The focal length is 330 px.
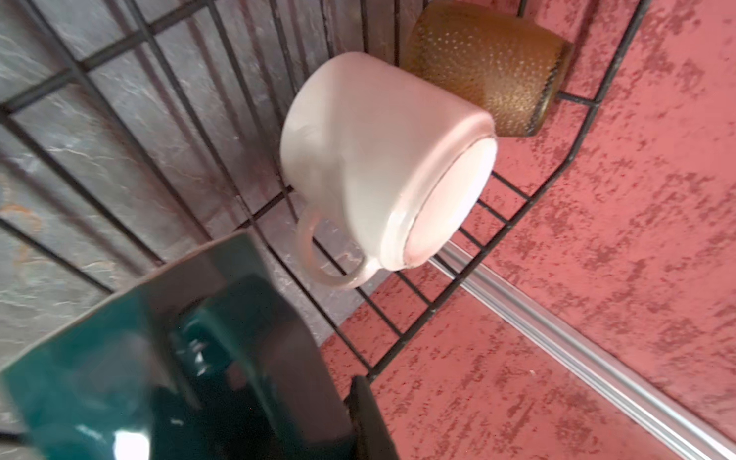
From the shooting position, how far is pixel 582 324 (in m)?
0.46

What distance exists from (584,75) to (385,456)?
286mm

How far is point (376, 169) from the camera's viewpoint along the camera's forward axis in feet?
0.46

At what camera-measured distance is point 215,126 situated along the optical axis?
16.4 cm

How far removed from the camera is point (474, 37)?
19.1 cm

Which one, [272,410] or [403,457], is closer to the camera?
[272,410]

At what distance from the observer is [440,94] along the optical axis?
151 mm

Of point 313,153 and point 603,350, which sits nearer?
point 313,153

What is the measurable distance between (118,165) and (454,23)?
194 millimetres

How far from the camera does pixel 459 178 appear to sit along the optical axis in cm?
15.6

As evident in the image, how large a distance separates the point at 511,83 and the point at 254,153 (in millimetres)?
148

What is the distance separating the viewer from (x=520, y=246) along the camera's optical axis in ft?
1.44

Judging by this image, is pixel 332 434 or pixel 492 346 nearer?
pixel 332 434

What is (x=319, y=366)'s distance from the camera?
0.07 metres

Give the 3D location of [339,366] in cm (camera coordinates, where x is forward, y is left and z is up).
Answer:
(49.2, 4.6, -18.1)

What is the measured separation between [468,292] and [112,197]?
490 millimetres

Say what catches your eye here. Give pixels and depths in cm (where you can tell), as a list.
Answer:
- white mug [364, 153]: 14.2 cm
- amber glass [487, 66]
- teal mug [97, 380]

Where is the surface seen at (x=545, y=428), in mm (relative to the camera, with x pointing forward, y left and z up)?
(447, -204, -218)
